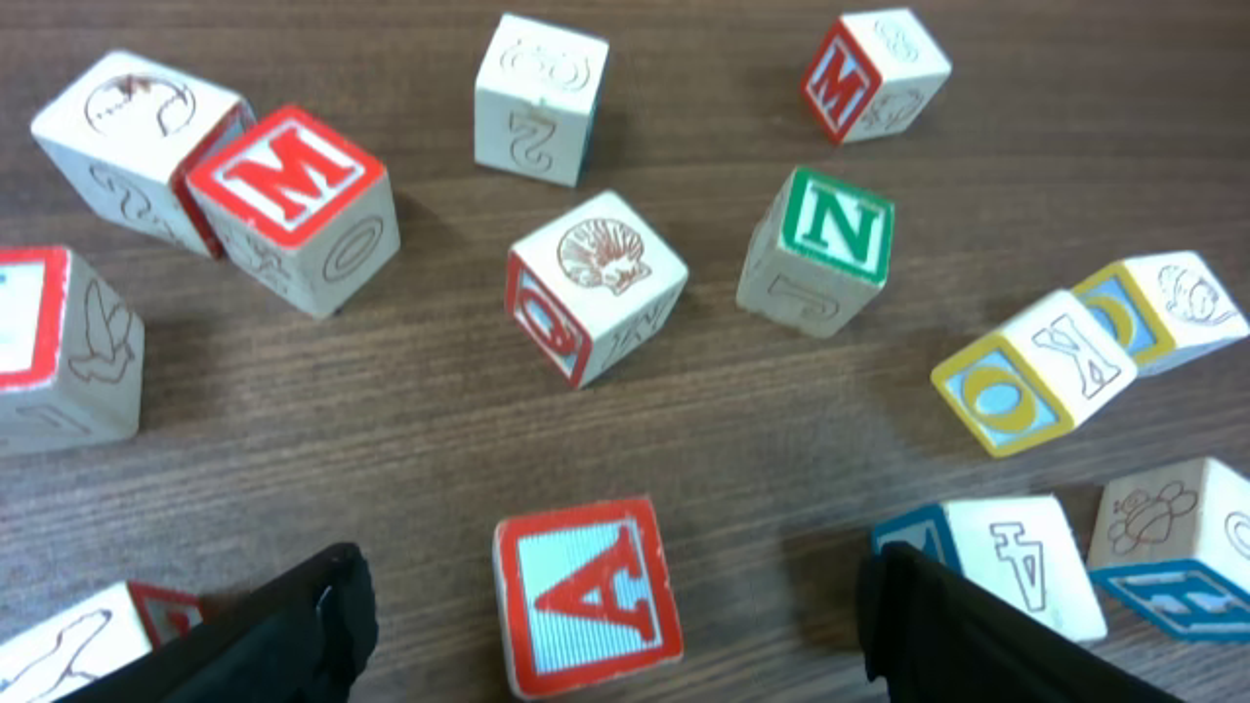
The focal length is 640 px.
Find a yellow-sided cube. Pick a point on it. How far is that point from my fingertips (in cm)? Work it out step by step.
Where the fingertips would meet: at (621, 577), depth ≈ 9.5 cm
Yellow-sided cube: at (1036, 377), depth ≈ 15.5 cm
Ahead = object depth − fingertip depth = 15.5 − 9.5 = 6.0 cm
Right of the fingertips ≈ 10.2 cm
Down from the fingertips ≈ -2.8 cm
Distance = √(ahead² + right² + down²) = √(6.0² + 10.2² + (-2.8)²) = 12.2 cm
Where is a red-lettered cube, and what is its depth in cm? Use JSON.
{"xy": [293, 188], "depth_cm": 13.4}
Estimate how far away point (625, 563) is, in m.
0.115
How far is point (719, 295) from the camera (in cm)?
18.1
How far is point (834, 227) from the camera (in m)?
0.161
